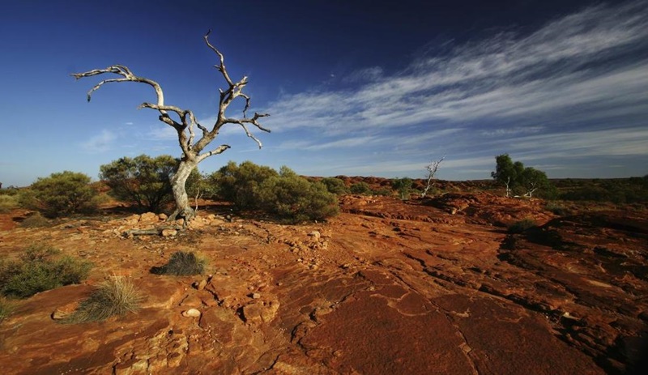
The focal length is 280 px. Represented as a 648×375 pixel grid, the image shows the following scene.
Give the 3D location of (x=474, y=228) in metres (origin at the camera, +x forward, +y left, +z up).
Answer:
(12.62, -6.87, -1.89)

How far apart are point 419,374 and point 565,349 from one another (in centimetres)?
200

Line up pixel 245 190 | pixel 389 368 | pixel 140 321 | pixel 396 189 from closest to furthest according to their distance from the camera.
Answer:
1. pixel 389 368
2. pixel 140 321
3. pixel 245 190
4. pixel 396 189

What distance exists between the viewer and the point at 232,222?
36.9 feet

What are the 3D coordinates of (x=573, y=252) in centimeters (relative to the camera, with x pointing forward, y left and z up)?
(758, -686, -178)

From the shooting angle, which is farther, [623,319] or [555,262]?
[555,262]

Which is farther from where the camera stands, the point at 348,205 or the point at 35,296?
the point at 348,205

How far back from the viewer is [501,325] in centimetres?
404

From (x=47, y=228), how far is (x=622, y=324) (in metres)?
14.6

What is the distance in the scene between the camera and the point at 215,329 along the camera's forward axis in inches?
156

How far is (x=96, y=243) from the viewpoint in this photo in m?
7.59

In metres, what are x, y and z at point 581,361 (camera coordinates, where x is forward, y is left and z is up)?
(3.25, -3.03, -2.05)

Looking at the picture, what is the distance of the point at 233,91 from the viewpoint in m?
11.6

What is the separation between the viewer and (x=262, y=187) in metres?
13.7

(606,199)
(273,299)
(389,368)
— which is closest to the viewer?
(389,368)

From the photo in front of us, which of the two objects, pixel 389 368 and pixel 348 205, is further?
pixel 348 205

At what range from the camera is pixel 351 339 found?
3732mm

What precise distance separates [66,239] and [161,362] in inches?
283

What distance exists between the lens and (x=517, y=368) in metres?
3.19

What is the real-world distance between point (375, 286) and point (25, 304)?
5.68 metres

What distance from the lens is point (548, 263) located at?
682 cm

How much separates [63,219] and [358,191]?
25687 millimetres

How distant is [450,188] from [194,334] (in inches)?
2069
